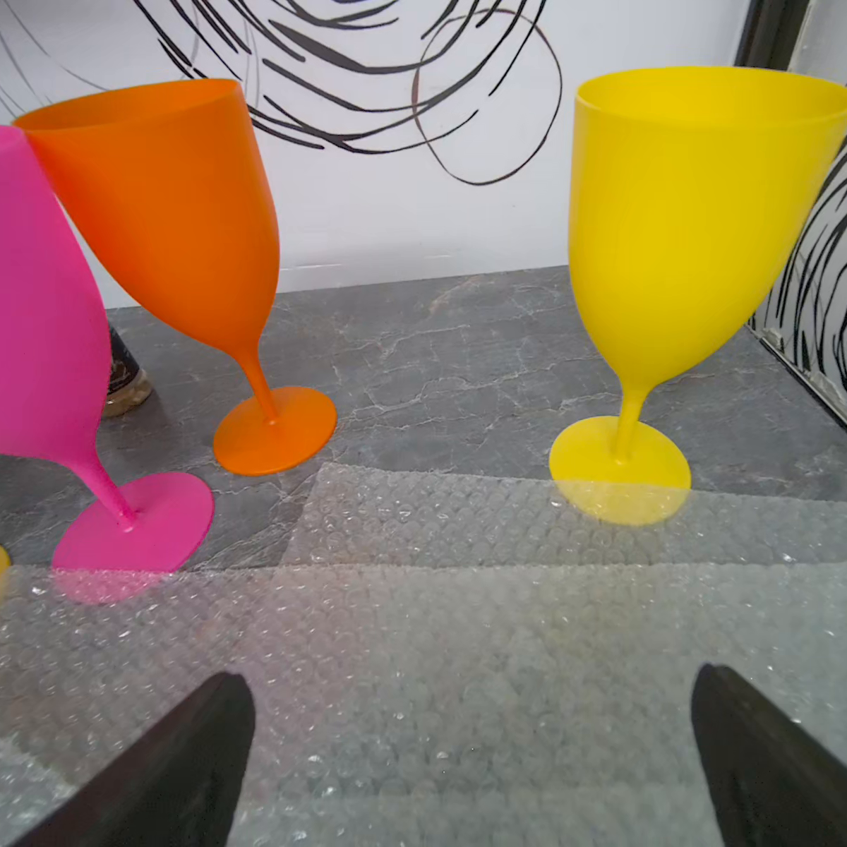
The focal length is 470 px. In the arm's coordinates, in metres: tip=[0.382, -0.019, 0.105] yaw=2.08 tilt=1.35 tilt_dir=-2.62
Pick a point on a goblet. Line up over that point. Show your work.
Goblet: at (704, 148)
Where the gripper would land: (488, 826)
Offset right in the image ≈ 0.064 m
Offset up in the image ≈ 0.100 m
Image right, in the arm's axes = (cos(yaw), sin(yaw)) = (cos(2.08), sin(2.08)) = (-0.487, 0.873)
Image up, in the arm's axes = (-sin(yaw), cos(yaw)) = (-0.873, -0.487)
Move = offset right × image right + offset up × image up = 0.064 × (-0.487, 0.873) + 0.100 × (-0.873, -0.487) = (-0.118, 0.007) m
New position = tip + move = (0.382, -0.019) + (-0.118, 0.007) = (0.264, -0.012) m
Length of the move = √((-0.118)² + 0.007²) = 0.118 m
Lined up already (within 0.02 m)? 0.118 ≥ 0.02, so no
